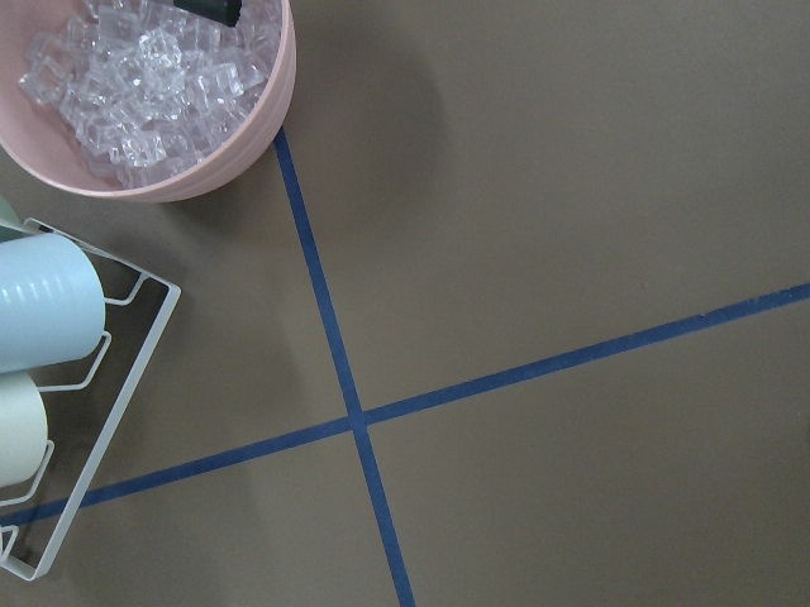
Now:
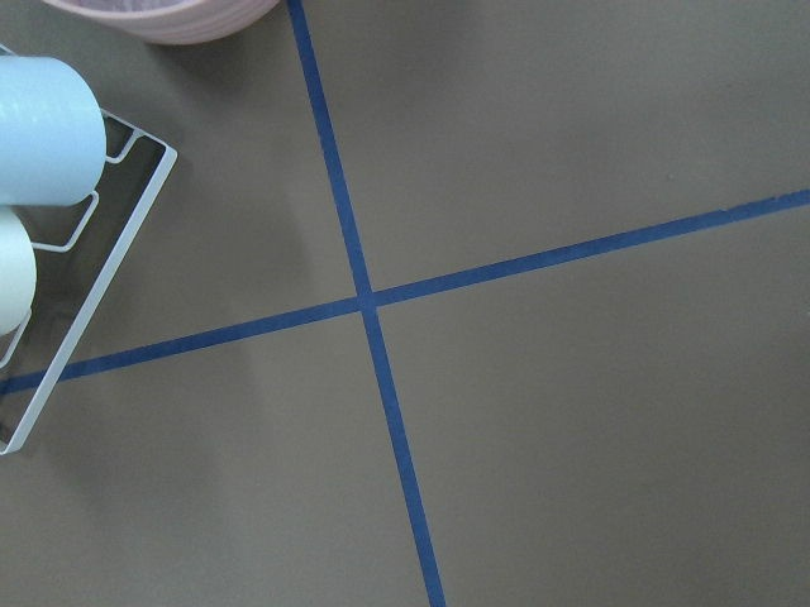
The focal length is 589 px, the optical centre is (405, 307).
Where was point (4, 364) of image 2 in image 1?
[30, 497]
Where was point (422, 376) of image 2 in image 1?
[413, 492]
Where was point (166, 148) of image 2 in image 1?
[169, 287]
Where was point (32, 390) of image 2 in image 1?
[56, 516]
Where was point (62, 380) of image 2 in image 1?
[83, 506]
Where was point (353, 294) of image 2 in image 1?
[344, 414]
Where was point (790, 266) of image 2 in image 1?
[774, 367]
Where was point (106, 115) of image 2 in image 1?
[115, 262]
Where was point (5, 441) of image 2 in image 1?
[33, 566]
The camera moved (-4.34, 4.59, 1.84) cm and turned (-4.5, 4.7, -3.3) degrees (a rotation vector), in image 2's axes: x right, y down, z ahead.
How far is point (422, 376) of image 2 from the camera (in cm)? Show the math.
In image 1: (413, 492)
Lens distortion: small
Without the rotation = (413, 492) rotated by (4.5, -4.7, 3.3) degrees = (356, 442)
Disparity in x = 356 - 422 = -66 px
Pixels from centre = 356 - 405 = -49 px
Depth = (focal length * move right - pixels from centre * move ahead) / disparity = (589 * (-4.34) - (-49) * 1.84) / (-66) = (-2556.26 - (-90.16)) / (-66) = -2466.1 / (-66) = 37.4 cm
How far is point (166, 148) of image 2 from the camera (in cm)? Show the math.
In image 1: (169, 287)
Lens distortion: small
Without the rotation = (169, 287) rotated by (4.5, -4.7, 3.3) degrees = (112, 223)
Disparity in y = 223 - 148 = 75 px
Pixels from centre = 223 - 307 = -84 px
Depth = (focal length * move down - pixels from centre * move ahead) / disparity = (589 * 4.59 - (-84) * 1.84) / 75 = (2703.51 - (-154.56)) / 75 = 2858.07 / 75 = 38.1 cm
